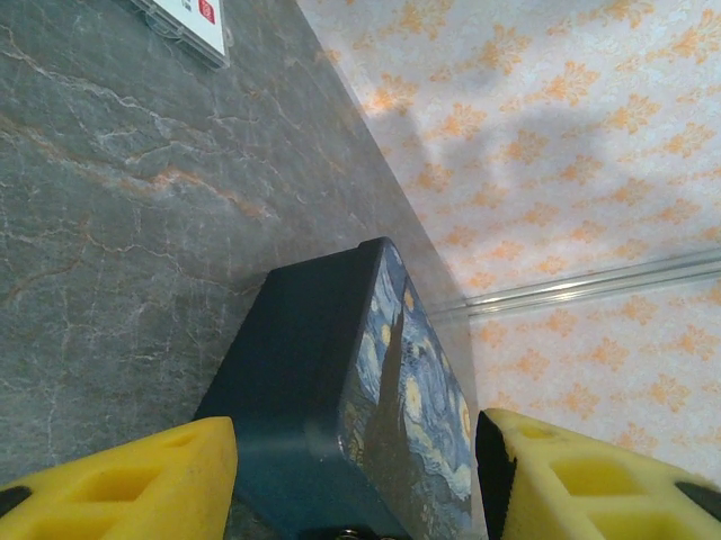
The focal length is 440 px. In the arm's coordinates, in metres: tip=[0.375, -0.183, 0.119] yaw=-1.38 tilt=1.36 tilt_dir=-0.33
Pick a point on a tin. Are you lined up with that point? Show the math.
Tin: pixel (328, 384)
Where the gripper would land if lowered vertically: (36, 465)
Gap right in the image ≈ 0.054 m
Gap up in the image ≈ 0.031 m
Image right, in the arm's axes = (cos(yaw), sin(yaw)) = (cos(-1.38), sin(-1.38)) = (0.190, -0.982)
Image up, in the arm's axes = (-sin(yaw), cos(yaw)) = (0.982, 0.190)
Move = gap right × image right + gap up × image up = 0.054 × (0.190, -0.982) + 0.031 × (0.982, 0.190) = (0.041, -0.047) m
New position = tip + move = (0.375, -0.183) + (0.041, -0.047) = (0.416, -0.230) m
Distance to move = √(0.041² + (-0.047)²) = 0.062 m
Lined up (within 0.02 m)? 0.062 ≥ 0.02, so no
